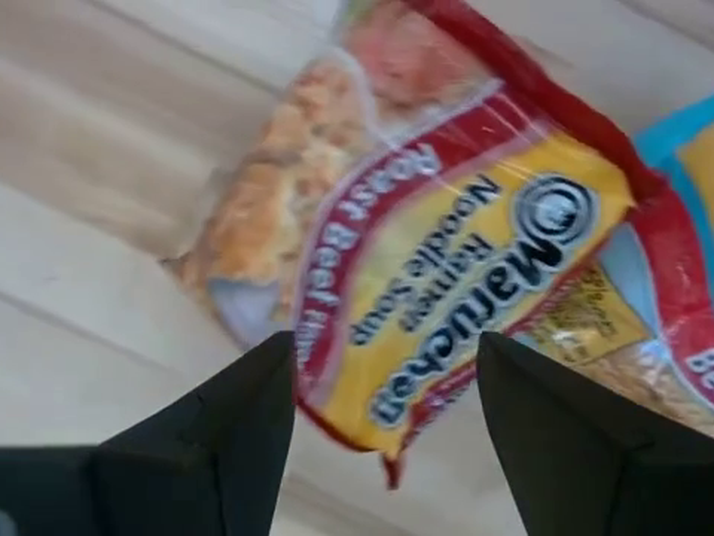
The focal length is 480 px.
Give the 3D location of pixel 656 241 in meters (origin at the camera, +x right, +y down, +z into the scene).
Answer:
(0.086, -0.007, 0.139)

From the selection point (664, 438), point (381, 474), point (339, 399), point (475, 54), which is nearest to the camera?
point (664, 438)

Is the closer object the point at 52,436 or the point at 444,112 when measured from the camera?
the point at 444,112

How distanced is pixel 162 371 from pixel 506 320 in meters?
0.143

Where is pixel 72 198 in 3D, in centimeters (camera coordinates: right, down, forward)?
(-11.4, -2.8, 18.8)

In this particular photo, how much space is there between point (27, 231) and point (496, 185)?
183 millimetres

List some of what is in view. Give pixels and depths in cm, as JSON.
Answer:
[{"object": "red roast-beef packet", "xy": [429, 283], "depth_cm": 14.6}]

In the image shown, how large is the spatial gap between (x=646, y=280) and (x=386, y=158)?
8.5 centimetres

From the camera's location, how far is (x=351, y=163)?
14.5 cm

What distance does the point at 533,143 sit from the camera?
13.6 centimetres

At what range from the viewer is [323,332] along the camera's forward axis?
0.507 ft

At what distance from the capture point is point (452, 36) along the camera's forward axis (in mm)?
140

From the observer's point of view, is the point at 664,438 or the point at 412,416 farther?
the point at 412,416

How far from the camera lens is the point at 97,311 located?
0.199 meters

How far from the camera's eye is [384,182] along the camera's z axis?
0.144m

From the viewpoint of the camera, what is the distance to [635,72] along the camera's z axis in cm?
16.8

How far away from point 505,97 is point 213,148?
4.17 inches

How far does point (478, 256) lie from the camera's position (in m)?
0.143
